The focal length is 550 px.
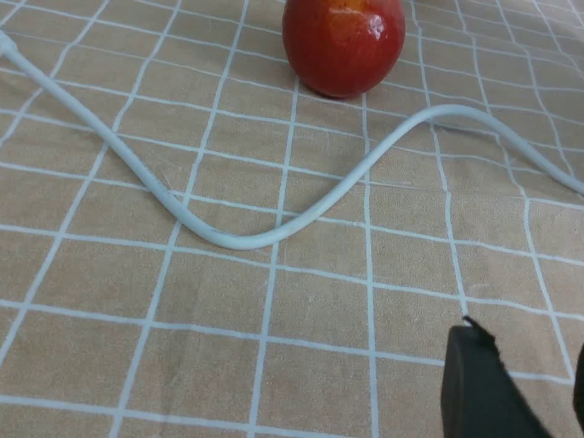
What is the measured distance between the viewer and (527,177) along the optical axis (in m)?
0.348

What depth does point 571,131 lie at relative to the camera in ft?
1.324

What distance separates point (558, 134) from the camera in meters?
0.397

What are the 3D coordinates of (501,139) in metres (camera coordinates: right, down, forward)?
(0.142, -0.054, 0.368)

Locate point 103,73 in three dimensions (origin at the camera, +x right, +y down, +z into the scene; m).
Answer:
(-0.104, -0.080, 0.312)

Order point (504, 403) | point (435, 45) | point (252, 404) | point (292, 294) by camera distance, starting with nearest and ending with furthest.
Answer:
point (504, 403) → point (252, 404) → point (292, 294) → point (435, 45)

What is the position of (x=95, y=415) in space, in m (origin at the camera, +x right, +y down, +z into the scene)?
(-0.064, 0.064, 0.184)

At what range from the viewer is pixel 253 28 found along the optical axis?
394 millimetres

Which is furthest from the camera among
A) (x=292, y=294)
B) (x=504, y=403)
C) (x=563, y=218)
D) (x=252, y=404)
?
(x=563, y=218)

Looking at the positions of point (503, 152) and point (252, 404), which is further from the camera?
point (503, 152)

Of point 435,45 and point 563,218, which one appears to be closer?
point 563,218

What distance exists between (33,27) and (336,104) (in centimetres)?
18.2

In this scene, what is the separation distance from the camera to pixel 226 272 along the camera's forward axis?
0.238 meters

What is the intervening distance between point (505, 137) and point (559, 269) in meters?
0.097

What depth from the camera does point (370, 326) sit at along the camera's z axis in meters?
0.238

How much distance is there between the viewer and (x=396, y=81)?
1.291 feet

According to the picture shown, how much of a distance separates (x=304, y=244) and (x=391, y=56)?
5.59 inches

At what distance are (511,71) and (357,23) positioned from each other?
200mm

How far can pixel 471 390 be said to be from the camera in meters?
0.089

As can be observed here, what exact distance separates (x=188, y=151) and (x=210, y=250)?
6.6 cm

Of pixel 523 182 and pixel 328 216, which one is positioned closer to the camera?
pixel 328 216

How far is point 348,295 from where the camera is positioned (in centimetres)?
24.7

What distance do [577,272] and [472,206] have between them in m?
0.067
